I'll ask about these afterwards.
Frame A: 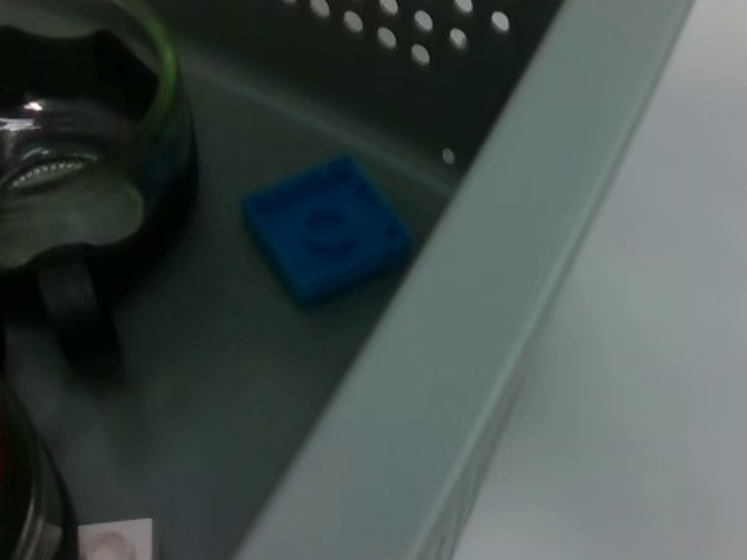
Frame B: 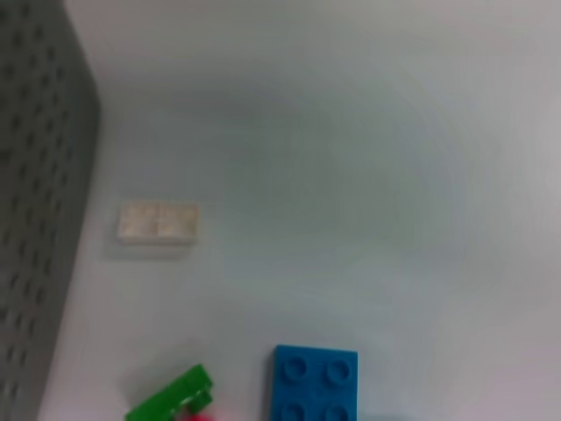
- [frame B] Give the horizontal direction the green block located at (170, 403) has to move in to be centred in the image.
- Right
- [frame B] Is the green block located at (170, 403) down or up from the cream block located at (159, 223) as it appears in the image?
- Down
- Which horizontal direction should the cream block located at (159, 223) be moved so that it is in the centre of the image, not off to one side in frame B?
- Right
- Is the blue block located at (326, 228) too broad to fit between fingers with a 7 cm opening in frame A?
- No
